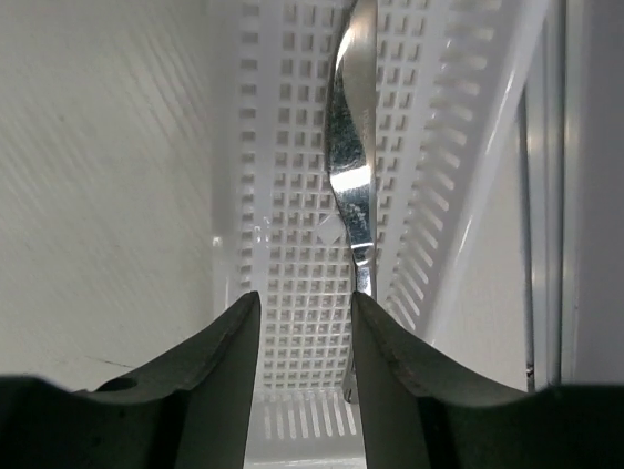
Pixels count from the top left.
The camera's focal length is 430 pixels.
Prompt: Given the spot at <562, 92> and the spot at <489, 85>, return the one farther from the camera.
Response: That would be the spot at <562, 92>.

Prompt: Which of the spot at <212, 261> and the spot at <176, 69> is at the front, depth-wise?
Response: The spot at <176, 69> is nearer the lens.

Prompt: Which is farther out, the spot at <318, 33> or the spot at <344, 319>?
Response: The more distant is the spot at <344, 319>.

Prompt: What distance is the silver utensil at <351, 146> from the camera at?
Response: Depth: 7.2 inches.

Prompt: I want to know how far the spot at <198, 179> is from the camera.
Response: I'd say 7.5 inches.

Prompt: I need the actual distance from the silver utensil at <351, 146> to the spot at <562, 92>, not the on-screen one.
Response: Best guess: 4.1 inches.

